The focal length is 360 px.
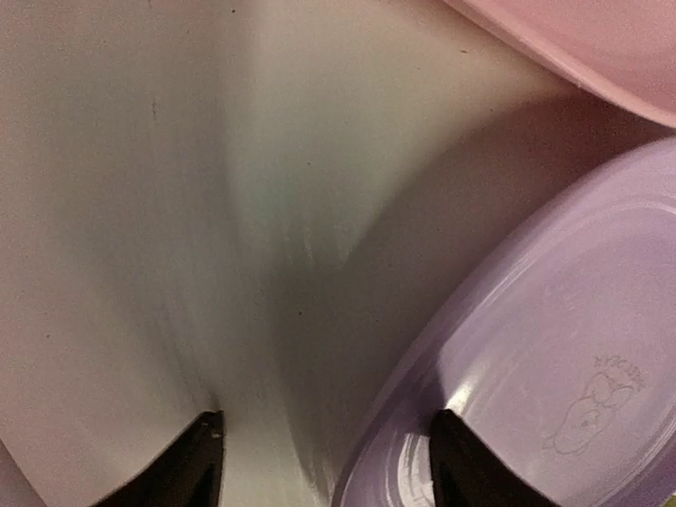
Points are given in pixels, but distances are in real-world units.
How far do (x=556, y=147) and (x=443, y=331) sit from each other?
0.058 m

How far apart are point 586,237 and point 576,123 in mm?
32

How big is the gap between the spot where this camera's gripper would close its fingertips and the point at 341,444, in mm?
12

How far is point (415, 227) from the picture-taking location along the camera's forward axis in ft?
0.278

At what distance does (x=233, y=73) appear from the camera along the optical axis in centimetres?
7.4

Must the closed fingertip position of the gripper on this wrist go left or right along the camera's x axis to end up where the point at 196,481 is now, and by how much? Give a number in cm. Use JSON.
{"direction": "left", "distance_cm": 3.1}

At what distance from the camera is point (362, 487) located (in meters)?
0.096

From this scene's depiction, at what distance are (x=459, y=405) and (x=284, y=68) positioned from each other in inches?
3.81

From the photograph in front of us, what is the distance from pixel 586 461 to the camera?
104mm

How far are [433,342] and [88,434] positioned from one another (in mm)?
122

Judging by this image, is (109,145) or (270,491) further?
(270,491)

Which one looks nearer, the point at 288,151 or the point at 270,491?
the point at 288,151

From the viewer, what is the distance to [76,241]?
0.082 m

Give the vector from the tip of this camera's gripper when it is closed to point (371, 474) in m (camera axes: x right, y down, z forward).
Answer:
(0.013, 0.017, 0.002)

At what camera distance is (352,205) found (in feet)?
0.272

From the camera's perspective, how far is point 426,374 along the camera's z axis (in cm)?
8.6

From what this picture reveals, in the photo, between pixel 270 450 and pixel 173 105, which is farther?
pixel 270 450

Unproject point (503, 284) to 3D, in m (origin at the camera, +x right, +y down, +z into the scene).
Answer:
(0.044, 0.009, 0.082)

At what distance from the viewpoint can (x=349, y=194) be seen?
0.270 ft

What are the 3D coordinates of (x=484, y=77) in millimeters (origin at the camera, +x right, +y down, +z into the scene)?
(39, -42, 76)

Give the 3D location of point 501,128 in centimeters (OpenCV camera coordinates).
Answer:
(4.3, -3.0, 8.0)

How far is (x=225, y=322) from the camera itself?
0.291 ft

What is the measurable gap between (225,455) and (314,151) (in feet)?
0.316

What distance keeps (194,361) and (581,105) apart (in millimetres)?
130

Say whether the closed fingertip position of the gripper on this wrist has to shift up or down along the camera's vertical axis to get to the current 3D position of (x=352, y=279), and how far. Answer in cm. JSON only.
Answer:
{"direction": "up", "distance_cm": 4.5}
